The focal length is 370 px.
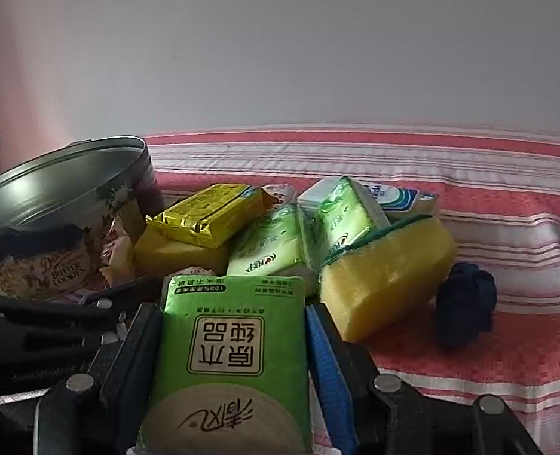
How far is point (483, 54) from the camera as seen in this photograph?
428mm

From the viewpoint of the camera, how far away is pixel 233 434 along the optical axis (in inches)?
3.14

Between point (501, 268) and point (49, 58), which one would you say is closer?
point (501, 268)

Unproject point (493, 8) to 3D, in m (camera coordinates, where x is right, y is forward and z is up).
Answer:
(0.315, 0.385, 0.299)

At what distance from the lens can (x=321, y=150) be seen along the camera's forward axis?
455mm

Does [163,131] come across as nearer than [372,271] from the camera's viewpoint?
No

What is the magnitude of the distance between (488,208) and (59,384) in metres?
0.323

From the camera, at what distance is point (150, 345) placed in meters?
0.090

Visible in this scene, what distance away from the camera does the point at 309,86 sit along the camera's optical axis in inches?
21.47

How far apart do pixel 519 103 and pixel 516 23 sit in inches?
4.70

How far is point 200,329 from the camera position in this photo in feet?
0.326

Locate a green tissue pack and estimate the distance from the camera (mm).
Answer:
(227,373), 91 mm

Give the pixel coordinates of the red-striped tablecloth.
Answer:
[556, 236]

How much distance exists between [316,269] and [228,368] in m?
0.107

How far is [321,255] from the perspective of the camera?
0.212 meters

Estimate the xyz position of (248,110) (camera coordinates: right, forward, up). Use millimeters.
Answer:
(-51, 601, 198)

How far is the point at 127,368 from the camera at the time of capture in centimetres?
7.6

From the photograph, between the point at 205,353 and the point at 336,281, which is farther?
the point at 336,281

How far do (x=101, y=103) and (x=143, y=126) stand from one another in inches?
4.91
